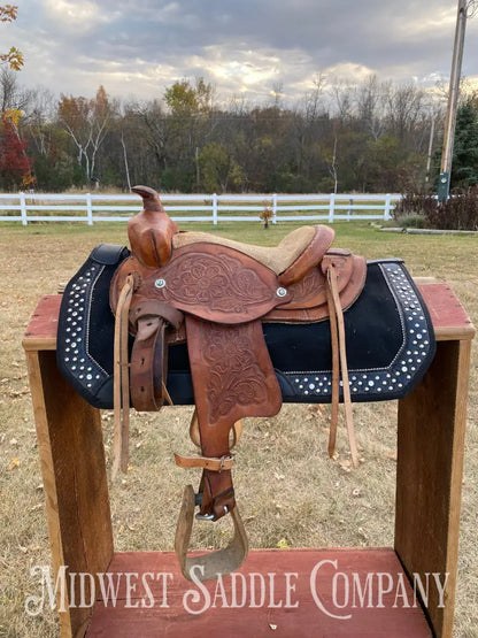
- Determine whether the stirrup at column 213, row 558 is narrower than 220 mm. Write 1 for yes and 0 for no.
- 1
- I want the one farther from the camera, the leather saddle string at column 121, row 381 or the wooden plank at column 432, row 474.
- the wooden plank
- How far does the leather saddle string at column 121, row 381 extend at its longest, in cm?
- 31.7 cm
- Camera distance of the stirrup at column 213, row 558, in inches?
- 41.2 in
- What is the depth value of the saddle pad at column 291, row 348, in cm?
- 98.7 cm
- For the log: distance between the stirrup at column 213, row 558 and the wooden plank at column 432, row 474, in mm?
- 436 mm
